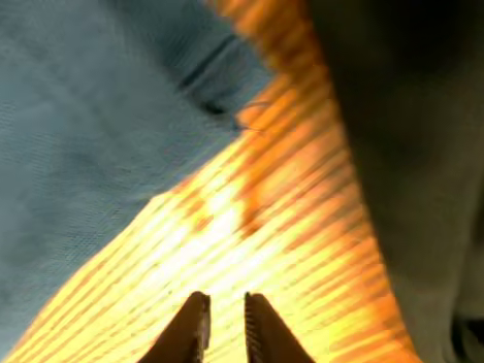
(1) The blue fabric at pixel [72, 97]: how do the jaws need to move on all three axes to get there in inches? Answer in a sentence.
Solution: My fingers reach the blue fabric once I move 1.3 in left, 2.3 in up and 0.1 in forward.
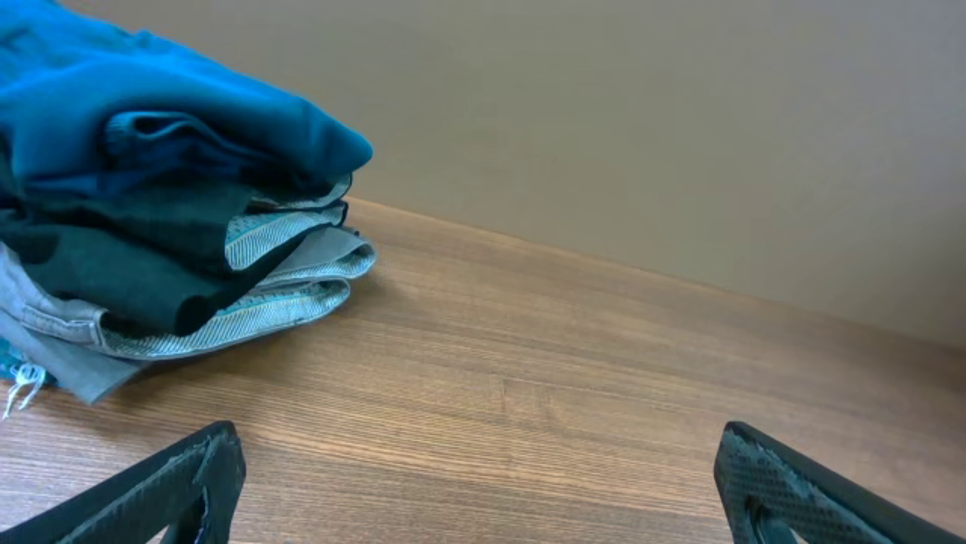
(2) The blue fabric at pixel [101, 83]: how do the jaws need to move on all three axes to get there in inches? Answer in a sentence.
Solution: My fingers reach the blue fabric at pixel [101, 83] once I move 7.2 in left, 2.0 in up and 7.0 in forward.
